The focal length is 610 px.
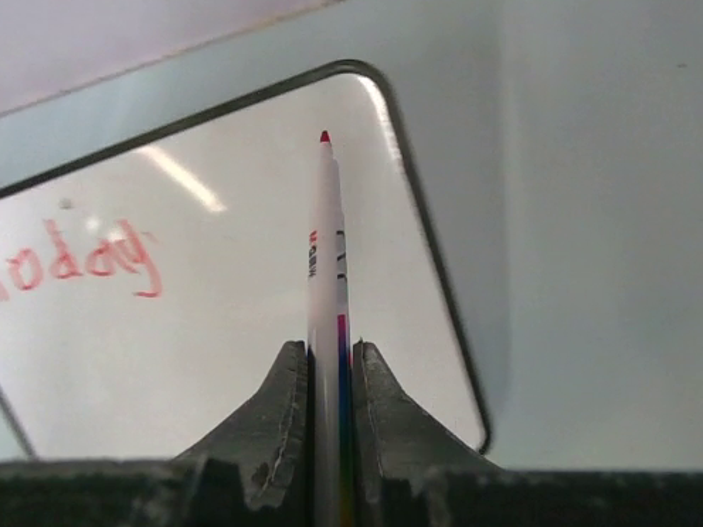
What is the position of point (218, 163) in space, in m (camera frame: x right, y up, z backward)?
(-0.064, 0.048, -0.293)

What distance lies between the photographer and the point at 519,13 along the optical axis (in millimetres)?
493

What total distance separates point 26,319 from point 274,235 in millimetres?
166

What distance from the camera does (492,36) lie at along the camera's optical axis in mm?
492

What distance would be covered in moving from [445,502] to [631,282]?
349 mm

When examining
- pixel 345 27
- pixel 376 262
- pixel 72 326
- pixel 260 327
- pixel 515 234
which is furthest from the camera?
pixel 345 27

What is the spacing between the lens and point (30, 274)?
1.108 ft

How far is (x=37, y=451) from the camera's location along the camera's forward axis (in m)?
0.382

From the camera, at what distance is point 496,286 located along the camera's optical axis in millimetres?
382

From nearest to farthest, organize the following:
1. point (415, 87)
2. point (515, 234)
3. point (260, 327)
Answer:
1. point (260, 327)
2. point (515, 234)
3. point (415, 87)

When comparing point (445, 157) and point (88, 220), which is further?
point (445, 157)

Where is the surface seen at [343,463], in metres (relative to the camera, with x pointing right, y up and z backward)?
(-0.001, -0.034, -0.103)

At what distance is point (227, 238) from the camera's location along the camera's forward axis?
30.5cm

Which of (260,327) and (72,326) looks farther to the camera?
(72,326)

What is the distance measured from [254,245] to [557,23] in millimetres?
316

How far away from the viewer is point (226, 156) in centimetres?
29.1

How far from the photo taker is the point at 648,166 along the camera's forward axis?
38.2 cm

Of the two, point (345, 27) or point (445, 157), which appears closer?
point (445, 157)

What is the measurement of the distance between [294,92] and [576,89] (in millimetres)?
246

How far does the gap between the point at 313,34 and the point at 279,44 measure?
0.037 meters

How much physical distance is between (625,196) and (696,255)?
0.056 metres

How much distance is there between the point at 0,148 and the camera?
2.402 feet

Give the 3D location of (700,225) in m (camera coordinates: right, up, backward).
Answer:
(0.199, 0.021, -0.351)
